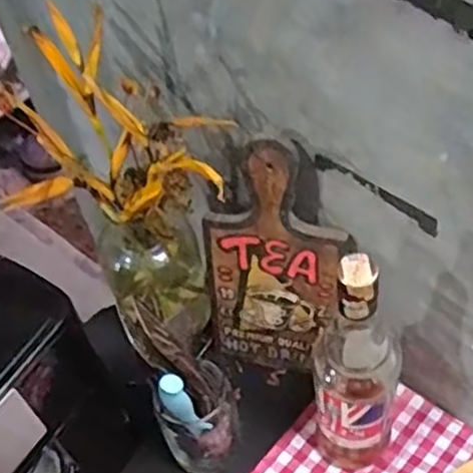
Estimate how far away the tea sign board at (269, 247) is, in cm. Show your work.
Opposite edges: (275, 140), (275, 384)
Physical size ~ 24.7 cm
Apparent size = 384 - 140 = 244 px
Focal length ~ 700 px
Distance from the camera = focal length * physical size / apparent size = 700 * 24.7 / 244 = 70.9 cm
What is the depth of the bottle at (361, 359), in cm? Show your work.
Opposite edges: (355, 251), (355, 469)
Physical size ~ 19.1 cm
Apparent size = 469 - 251 = 218 px
Distance from the camera = focal length * physical size / apparent size = 700 * 19.1 / 218 = 61.3 cm
